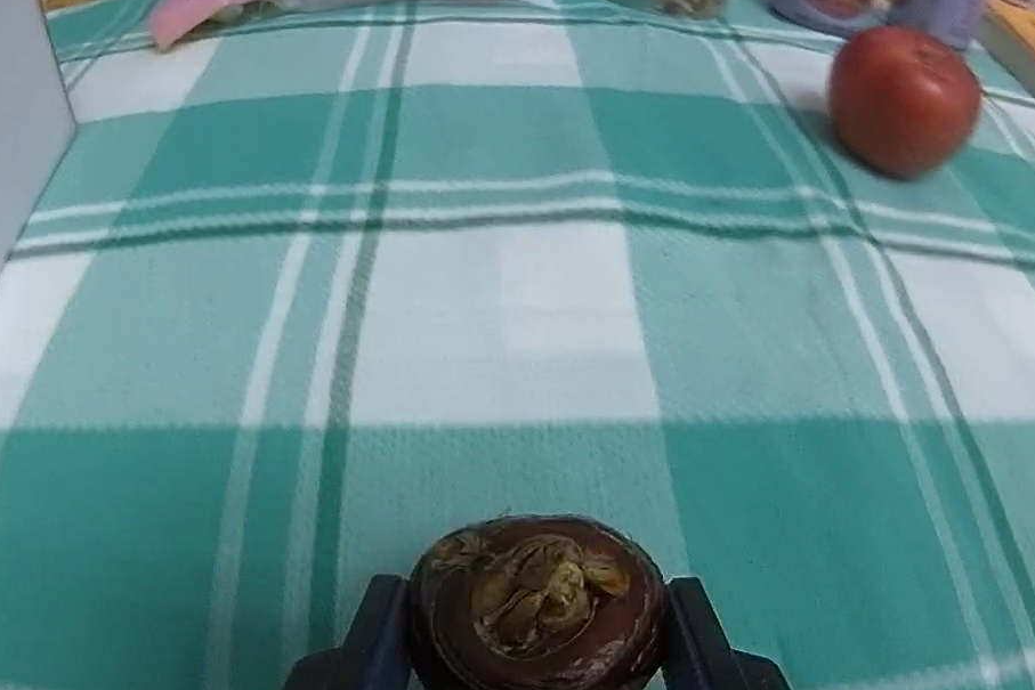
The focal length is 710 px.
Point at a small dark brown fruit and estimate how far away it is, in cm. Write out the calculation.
Pixel: (538, 615)
Edges: (413, 626), (659, 632)
Apparent size = √((659 - 413)² + (632 - 626)²) = 246 px
Physical size ≈ 3.7 cm
Distance = focal length × physical size / apparent size = 710 × 3.7 / 246 = 10.7 cm
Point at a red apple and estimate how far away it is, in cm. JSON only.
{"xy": [898, 89], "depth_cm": 22.5}
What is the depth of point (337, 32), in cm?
30.9
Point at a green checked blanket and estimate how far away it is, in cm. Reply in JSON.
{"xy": [1000, 445], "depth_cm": 17.6}
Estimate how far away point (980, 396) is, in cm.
18.7
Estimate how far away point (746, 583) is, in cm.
14.8
